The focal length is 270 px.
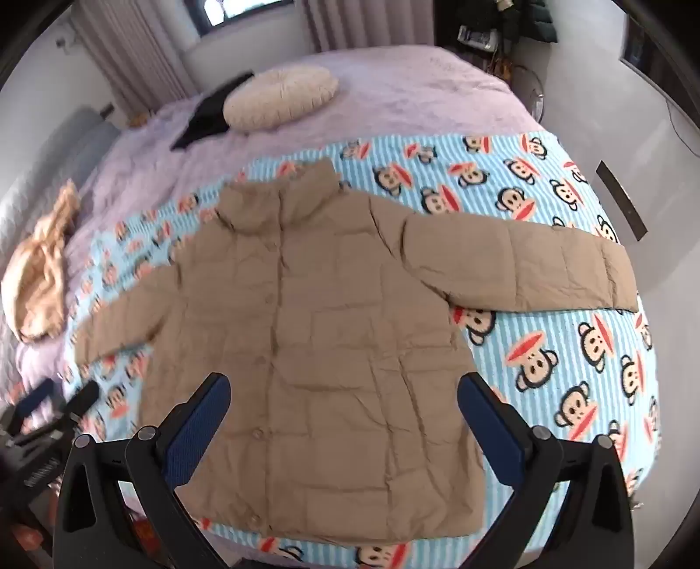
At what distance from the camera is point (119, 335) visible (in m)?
0.47

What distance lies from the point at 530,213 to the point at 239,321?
53.4 centimetres

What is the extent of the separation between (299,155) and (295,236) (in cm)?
24.2

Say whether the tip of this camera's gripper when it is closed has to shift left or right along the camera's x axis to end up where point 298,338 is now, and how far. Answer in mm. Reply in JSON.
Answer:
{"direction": "left", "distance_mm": 64}

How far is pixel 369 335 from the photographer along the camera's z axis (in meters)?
0.35

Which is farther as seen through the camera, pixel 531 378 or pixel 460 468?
pixel 531 378

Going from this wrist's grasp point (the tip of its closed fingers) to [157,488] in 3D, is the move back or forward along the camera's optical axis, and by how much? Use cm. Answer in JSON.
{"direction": "back", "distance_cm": 8.6}

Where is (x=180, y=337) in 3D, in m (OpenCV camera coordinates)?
(-0.296, 0.072, 0.424)

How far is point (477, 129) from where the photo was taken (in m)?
0.48

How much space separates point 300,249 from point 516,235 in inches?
14.10

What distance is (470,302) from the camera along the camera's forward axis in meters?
0.34

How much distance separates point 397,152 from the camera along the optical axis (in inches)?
19.53

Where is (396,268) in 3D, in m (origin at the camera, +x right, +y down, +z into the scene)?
(0.077, -0.042, 0.382)

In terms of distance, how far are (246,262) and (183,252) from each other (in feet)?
0.58

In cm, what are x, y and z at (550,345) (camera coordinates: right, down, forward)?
(30.4, 7.0, 30.3)

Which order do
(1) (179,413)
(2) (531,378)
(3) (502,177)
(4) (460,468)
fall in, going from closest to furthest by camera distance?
(1) (179,413), (4) (460,468), (2) (531,378), (3) (502,177)

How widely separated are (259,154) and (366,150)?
273mm

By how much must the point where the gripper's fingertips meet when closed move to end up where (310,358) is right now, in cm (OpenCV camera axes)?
(-4.5, 4.6, 22.9)

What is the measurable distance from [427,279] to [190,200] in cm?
59.2

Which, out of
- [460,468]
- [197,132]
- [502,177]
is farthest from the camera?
[197,132]

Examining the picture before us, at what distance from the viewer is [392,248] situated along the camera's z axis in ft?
1.30

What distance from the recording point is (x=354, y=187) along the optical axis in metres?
0.48

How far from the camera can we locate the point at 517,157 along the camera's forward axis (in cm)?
41.9

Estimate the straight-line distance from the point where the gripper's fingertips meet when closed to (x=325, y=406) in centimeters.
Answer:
21.9

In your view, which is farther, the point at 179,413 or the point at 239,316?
the point at 239,316

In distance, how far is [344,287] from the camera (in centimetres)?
39.2

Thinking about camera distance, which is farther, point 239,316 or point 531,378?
point 239,316
